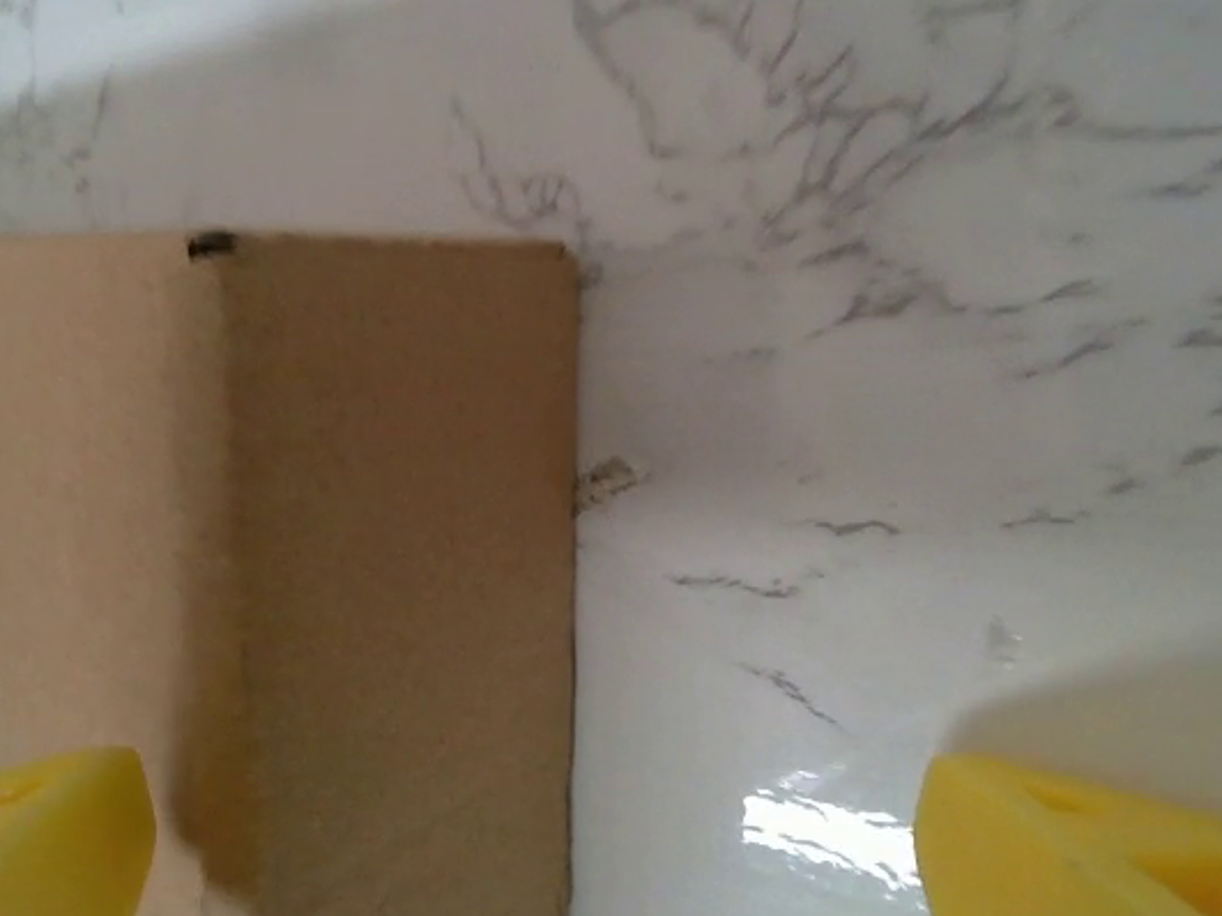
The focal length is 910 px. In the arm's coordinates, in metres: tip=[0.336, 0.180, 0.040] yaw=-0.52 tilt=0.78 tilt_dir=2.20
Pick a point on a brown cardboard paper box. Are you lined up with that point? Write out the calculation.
Brown cardboard paper box: at (219, 509)
Going straight down, the gripper lands at: (684, 711)
Offset right in the picture ≈ -0.016 m
Offset up in the picture ≈ 0.032 m
Picture right, in the arm's axes = (cos(yaw), sin(yaw)) = (cos(-0.52), sin(-0.52)) = (0.868, -0.497)
Picture up, in the arm's axes = (-sin(yaw), cos(yaw)) = (0.497, 0.868)
Move = offset right · picture right + offset up · picture up = -0.016 · (0.868, -0.497) + 0.032 · (0.497, 0.868) = (0.002, 0.036) m
Goal = tip + move = (0.336, 0.180) + (0.002, 0.036) = (0.338, 0.216) m
Distance to move = √(0.002² + 0.036²) = 0.036 m
Lined up (within 0.02 m)? 0.036 ≥ 0.02, so no
